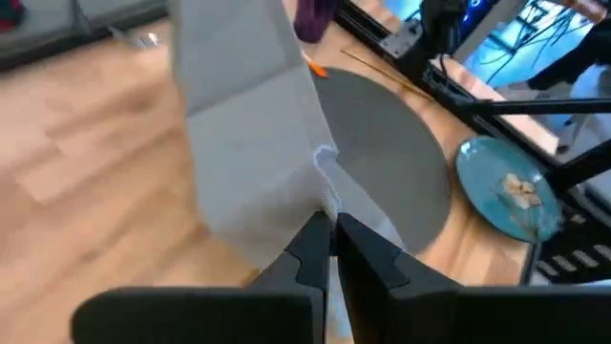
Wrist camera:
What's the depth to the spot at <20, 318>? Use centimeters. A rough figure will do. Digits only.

29

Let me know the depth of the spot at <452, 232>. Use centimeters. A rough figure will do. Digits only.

50

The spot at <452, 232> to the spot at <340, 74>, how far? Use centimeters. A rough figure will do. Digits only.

36

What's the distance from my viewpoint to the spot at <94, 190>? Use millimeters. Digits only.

363

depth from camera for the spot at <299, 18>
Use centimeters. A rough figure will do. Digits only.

59

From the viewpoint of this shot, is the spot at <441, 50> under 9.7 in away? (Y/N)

N

